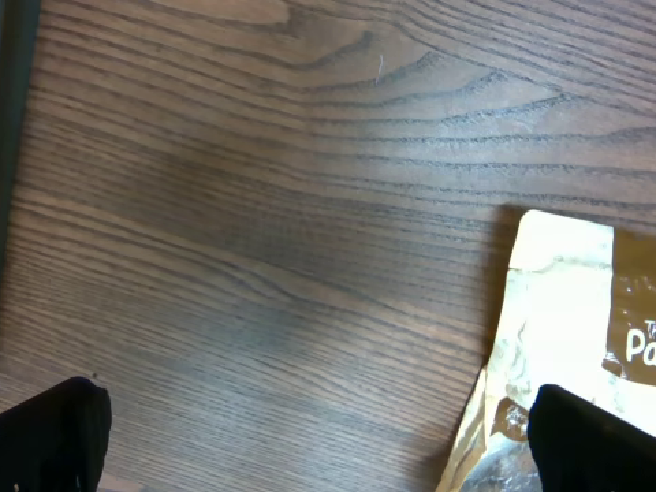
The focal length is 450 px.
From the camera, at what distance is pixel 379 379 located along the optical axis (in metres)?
0.247

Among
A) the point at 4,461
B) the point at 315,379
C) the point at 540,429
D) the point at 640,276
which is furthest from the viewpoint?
the point at 315,379

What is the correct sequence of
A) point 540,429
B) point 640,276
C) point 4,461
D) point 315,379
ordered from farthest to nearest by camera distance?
1. point 315,379
2. point 640,276
3. point 540,429
4. point 4,461

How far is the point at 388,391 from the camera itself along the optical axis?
249 millimetres

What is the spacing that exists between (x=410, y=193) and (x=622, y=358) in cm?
12.6

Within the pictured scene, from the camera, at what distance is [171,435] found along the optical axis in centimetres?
26.2

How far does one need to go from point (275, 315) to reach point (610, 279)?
16.2 centimetres

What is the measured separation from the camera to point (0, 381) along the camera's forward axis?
10.16 inches

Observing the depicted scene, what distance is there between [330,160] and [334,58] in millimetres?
48

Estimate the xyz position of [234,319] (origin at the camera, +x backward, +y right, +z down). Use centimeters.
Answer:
(-24.2, -5.2, 4.0)

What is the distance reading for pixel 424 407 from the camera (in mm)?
250

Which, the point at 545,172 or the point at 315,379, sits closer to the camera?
the point at 545,172

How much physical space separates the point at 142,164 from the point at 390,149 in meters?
0.125

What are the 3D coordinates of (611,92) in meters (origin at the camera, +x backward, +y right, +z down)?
(-0.208, 0.131, -0.071)

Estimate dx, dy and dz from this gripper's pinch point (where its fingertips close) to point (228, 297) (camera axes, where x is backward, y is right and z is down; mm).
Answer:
(-144, -50, -6)

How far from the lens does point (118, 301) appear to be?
0.243m

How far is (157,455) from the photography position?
26.6 centimetres

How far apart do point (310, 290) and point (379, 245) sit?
0.043 m

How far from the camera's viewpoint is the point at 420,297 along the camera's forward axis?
23.5cm

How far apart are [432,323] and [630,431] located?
16.6 centimetres

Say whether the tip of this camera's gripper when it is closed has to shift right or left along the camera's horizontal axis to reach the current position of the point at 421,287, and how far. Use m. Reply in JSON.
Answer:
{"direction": "right", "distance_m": 0.052}

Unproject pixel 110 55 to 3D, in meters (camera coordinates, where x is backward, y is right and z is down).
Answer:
(-0.212, -0.106, -0.093)

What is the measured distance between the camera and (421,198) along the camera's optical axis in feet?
0.731

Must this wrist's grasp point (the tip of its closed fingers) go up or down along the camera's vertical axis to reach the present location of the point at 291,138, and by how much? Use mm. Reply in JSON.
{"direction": "up", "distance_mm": 87}

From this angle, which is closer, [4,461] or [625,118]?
[4,461]

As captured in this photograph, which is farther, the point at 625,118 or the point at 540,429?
the point at 625,118

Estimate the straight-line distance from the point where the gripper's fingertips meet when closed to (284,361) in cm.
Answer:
15.6
